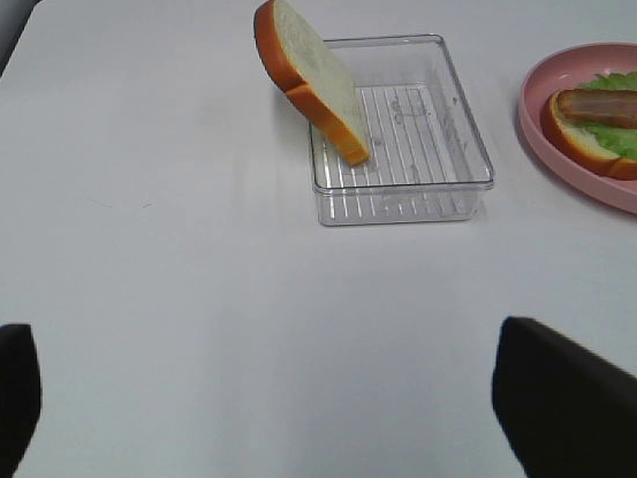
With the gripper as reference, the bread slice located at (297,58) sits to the right.
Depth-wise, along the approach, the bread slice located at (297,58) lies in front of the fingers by 13.6 inches.
